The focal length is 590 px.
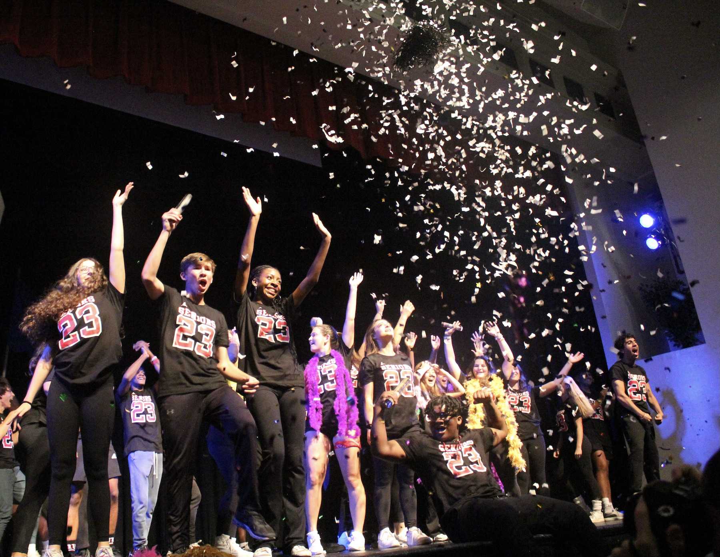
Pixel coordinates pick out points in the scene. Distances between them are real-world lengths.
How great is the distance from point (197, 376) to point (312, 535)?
3.79 feet

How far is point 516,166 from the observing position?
316 inches

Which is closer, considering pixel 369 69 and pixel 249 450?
pixel 249 450

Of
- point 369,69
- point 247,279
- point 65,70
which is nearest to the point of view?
point 247,279

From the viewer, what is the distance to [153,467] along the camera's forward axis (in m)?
4.07

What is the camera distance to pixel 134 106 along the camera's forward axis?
508 centimetres

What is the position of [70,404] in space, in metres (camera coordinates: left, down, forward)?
(1.38, 0.60, 2.82)

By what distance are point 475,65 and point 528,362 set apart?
3.68 m

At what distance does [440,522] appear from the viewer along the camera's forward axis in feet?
10.7

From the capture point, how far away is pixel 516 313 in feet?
24.1

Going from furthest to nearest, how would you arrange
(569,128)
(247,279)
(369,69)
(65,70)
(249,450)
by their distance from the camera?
(569,128) → (369,69) → (65,70) → (247,279) → (249,450)

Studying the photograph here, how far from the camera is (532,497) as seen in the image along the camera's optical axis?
9.16 feet

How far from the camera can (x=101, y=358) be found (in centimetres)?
293

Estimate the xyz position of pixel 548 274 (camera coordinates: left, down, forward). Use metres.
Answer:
(-2.52, -0.05, 7.91)

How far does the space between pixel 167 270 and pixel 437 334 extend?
3.13 m

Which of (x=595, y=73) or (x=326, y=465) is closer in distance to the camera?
(x=326, y=465)

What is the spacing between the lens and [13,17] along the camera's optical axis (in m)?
4.11

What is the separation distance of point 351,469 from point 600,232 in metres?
6.38

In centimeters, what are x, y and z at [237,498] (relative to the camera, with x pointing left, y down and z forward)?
(66, 117, 316)

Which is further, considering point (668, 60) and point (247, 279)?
point (668, 60)

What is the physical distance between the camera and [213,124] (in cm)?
552

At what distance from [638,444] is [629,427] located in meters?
0.15

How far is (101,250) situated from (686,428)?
6.68 meters
